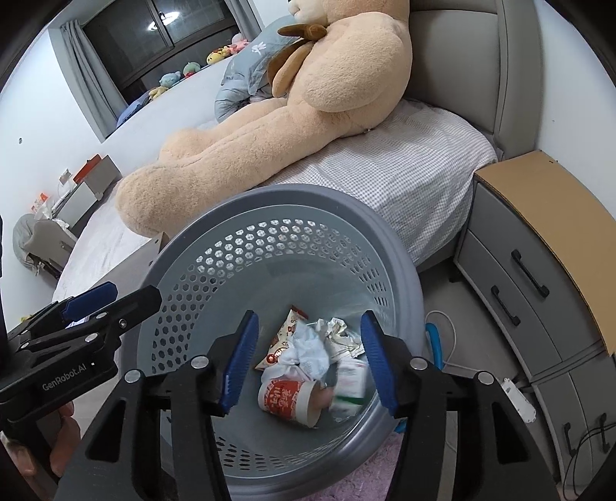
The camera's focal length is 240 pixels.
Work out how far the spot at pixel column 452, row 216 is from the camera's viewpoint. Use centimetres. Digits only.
45.8
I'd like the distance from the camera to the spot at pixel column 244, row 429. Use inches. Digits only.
8.9
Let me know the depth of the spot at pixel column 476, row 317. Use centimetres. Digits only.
59.2
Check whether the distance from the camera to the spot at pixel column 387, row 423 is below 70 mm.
No.
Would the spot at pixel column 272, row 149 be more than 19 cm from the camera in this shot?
Yes.
